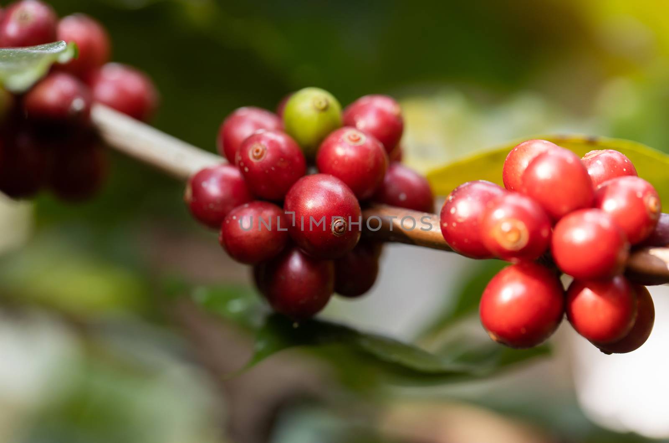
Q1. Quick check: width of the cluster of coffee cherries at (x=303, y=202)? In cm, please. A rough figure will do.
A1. Approximately 4cm.

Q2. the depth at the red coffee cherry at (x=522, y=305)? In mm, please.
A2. 145mm from the camera.

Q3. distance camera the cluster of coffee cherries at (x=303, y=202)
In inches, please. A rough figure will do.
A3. 6in from the camera.

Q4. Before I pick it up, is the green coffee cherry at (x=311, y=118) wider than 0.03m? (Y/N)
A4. N.

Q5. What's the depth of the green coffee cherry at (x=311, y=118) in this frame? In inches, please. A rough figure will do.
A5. Somewhere near 7in.

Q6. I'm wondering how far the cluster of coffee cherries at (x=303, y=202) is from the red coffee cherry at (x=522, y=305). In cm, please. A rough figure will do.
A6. ~4cm

